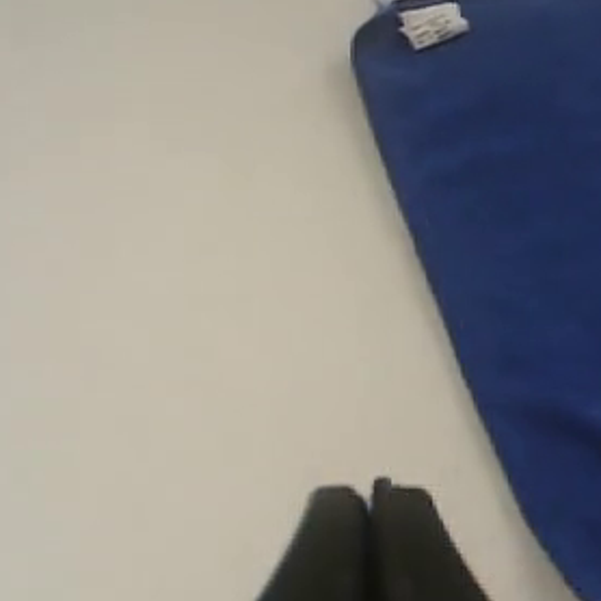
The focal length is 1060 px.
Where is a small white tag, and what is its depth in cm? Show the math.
Location: (435, 24)
Edges: (404, 33), (459, 15)
Size in the image = √((459 - 404)² + (33 - 15)²) = 58 px
Physical size ≈ 2.6 cm
Depth = focal length · physical size / size in the image = 1060 · 2.6 / 58 = 47.5 cm
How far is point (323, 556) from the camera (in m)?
0.097
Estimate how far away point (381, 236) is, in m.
0.404
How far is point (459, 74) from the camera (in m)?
0.442
